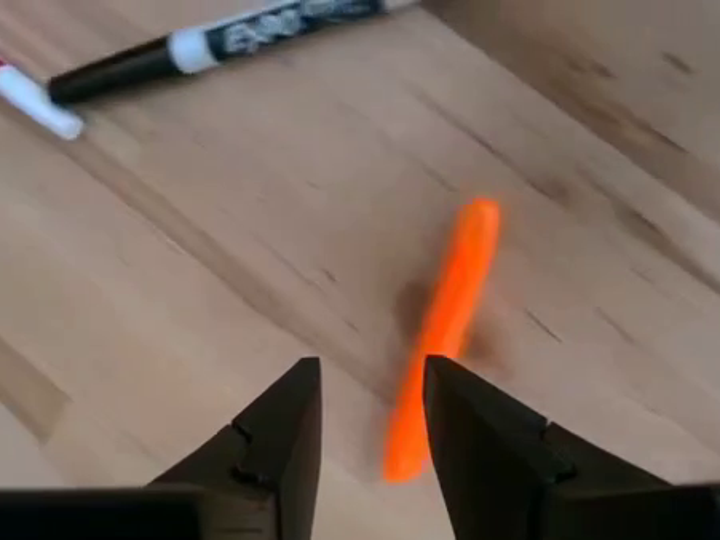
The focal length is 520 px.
[request] quick one: does the black-and-white marker seen at <222, 39> have to move left or right to line up with the gripper?
[reply] right
[request] In this frame, does nudging the gripper right put more distance between it and the orange marker seen at <449, 320>? Write 1 for yes and 0 for no.
[reply] 0
[request] When the black-and-white marker seen at <222, 39> is moved to the orange marker seen at <449, 320>, is the motion up or down in the image?
[reply] down
